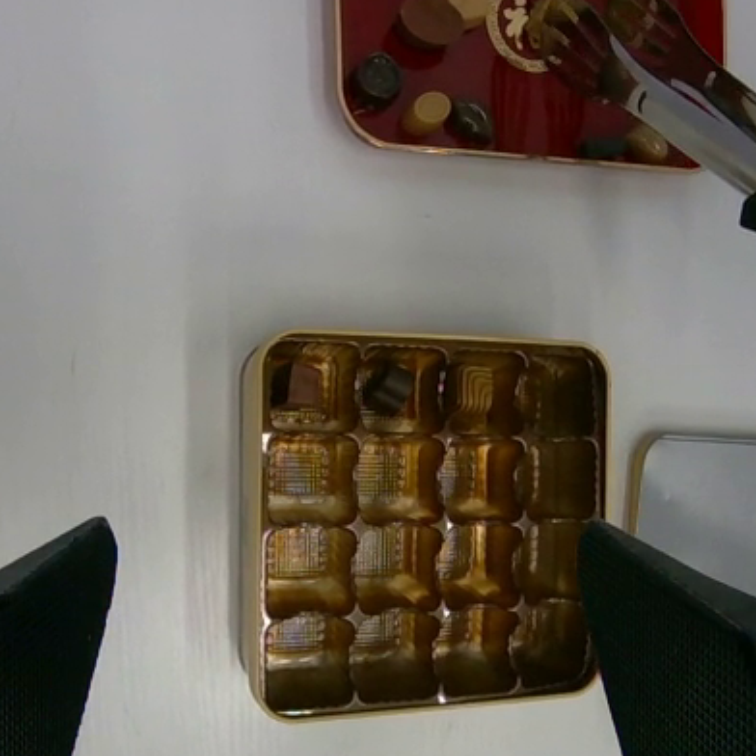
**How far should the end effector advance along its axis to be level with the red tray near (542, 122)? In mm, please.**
335

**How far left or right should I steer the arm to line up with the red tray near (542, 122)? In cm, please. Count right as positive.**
+10.9

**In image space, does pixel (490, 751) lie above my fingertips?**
no

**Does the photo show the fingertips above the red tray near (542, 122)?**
no

